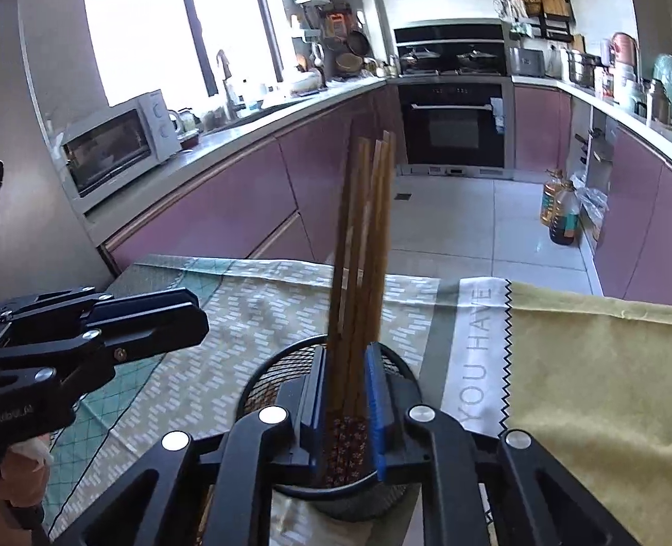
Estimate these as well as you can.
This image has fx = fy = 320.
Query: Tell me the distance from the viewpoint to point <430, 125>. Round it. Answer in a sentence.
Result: Point <430, 125> has a depth from the camera of 2.1m.
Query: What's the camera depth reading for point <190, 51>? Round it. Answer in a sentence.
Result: Point <190, 51> appears at a camera distance of 1.3m.
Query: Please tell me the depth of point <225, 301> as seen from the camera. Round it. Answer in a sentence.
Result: From where the picture was taken, point <225, 301> is about 0.4m away.
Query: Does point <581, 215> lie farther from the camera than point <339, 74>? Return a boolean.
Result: false
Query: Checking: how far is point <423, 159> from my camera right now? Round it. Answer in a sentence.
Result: The estimated depth of point <423, 159> from the camera is 2.3m.
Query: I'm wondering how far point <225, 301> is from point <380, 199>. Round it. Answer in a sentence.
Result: Measured point to point, point <380, 199> and point <225, 301> are 0.3m apart.
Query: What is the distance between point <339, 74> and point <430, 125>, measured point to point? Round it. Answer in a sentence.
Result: Taking depth into account, point <339, 74> and point <430, 125> are 0.9m apart.
